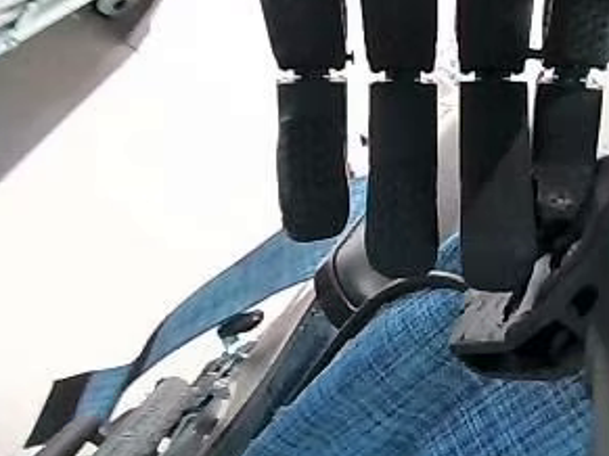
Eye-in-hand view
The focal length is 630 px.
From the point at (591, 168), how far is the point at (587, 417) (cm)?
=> My estimate is 9.1 cm.
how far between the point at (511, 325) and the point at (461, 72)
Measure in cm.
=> They're about 4.6 cm apart.
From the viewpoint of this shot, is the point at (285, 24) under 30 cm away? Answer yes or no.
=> Yes
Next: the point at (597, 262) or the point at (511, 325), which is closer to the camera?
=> The point at (597, 262) is in front.
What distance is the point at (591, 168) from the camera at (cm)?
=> Roughly 9.5 cm from the viewpoint.
